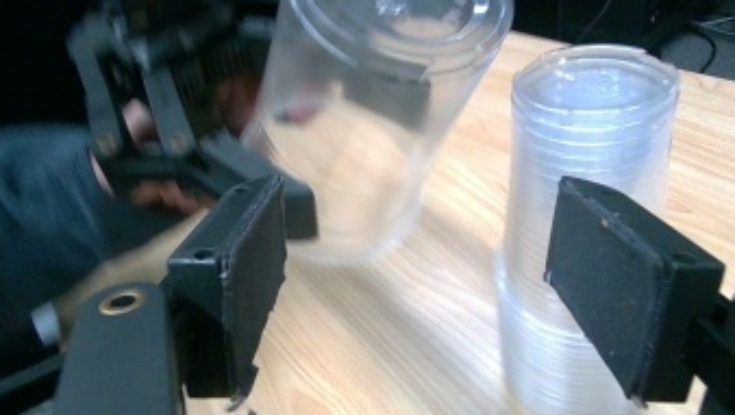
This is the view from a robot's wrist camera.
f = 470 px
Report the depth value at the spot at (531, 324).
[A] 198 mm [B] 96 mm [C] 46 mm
A
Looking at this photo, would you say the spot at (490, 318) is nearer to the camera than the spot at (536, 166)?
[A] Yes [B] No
B
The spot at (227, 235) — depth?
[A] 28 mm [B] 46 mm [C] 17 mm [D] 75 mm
D
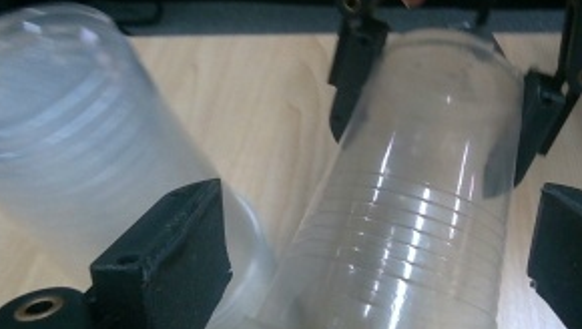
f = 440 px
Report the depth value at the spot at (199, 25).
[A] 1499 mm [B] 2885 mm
A
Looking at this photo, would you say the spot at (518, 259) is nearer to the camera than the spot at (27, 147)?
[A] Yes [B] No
B
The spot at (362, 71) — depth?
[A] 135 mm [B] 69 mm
A
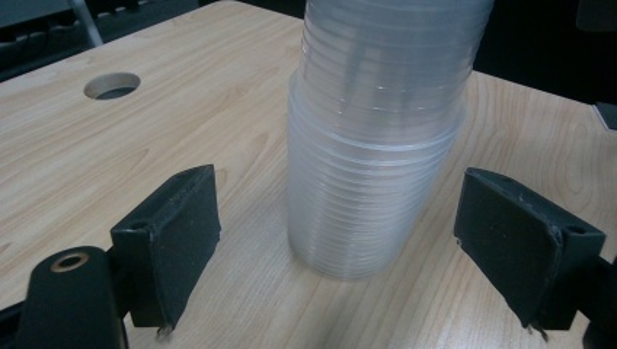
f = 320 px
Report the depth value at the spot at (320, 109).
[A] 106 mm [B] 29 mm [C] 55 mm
A
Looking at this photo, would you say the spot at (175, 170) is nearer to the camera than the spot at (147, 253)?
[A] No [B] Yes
A
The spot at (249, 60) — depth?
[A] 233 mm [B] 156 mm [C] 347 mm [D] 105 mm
C
